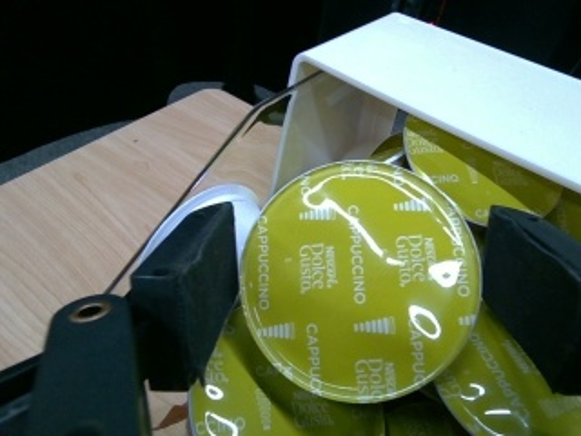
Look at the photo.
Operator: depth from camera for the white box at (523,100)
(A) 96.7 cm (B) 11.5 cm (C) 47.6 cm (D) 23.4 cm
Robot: (B) 11.5 cm
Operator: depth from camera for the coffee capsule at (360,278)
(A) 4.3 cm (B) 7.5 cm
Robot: (B) 7.5 cm
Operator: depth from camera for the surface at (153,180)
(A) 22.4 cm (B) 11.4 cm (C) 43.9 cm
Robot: (C) 43.9 cm
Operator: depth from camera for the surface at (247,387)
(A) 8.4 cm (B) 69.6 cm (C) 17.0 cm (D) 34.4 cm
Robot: (A) 8.4 cm
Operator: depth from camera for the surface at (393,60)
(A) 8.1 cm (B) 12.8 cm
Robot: (B) 12.8 cm
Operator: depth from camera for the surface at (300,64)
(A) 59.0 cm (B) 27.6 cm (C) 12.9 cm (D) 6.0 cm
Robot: (C) 12.9 cm
